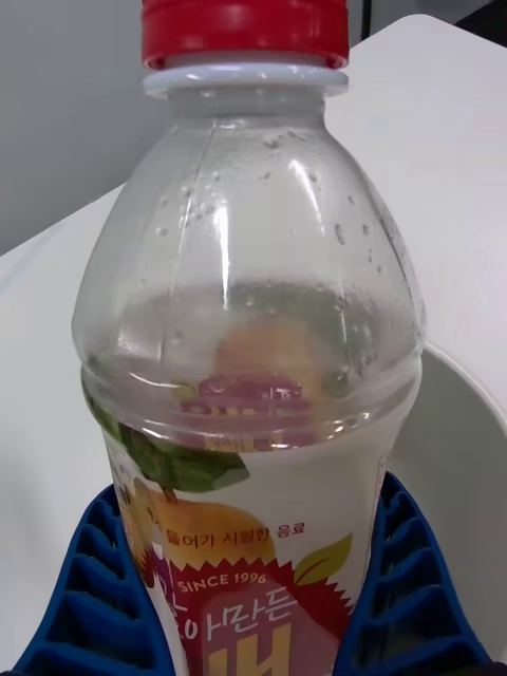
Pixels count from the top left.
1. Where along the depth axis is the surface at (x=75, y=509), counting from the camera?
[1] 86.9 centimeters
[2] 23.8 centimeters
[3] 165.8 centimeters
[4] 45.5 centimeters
4
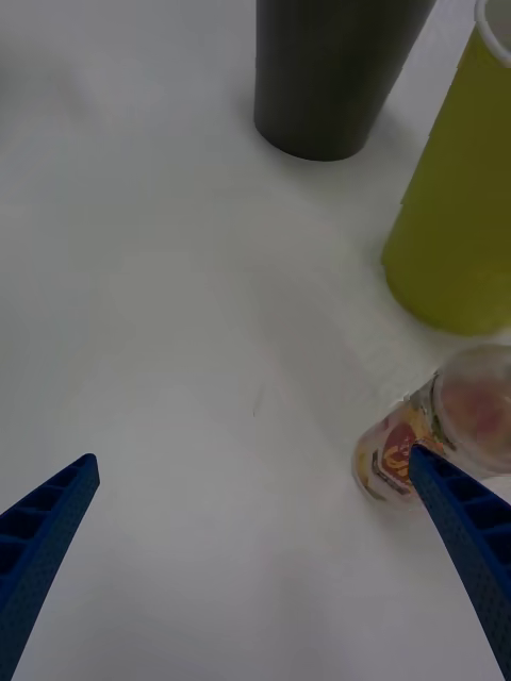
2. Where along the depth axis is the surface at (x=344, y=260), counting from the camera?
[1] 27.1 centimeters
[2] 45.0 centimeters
2
